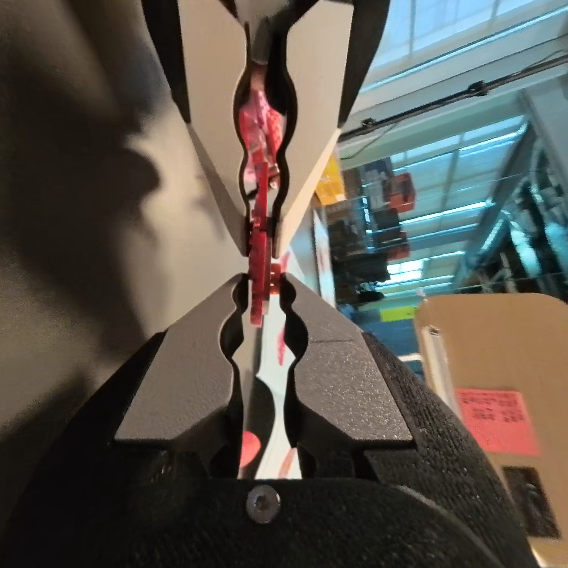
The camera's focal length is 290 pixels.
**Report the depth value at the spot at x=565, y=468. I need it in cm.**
It's about 36.4 cm away.

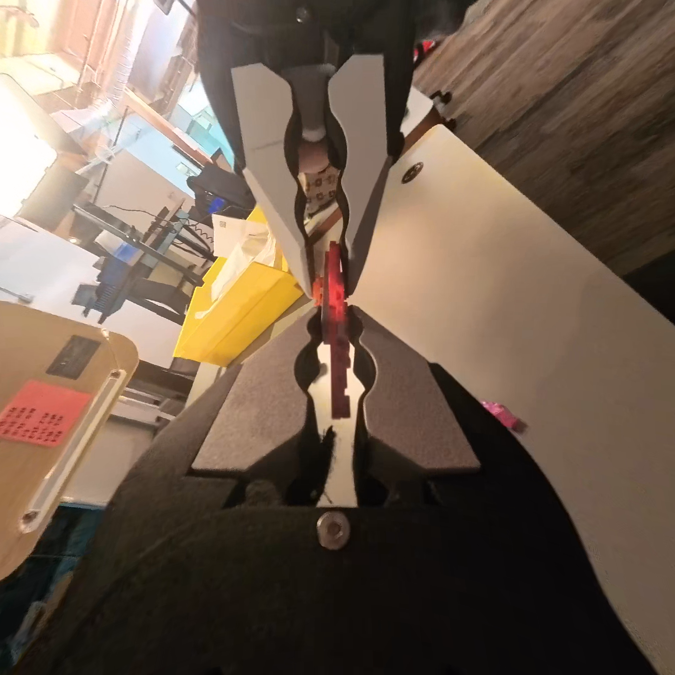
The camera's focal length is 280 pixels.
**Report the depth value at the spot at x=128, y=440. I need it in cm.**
It's about 351.3 cm away.

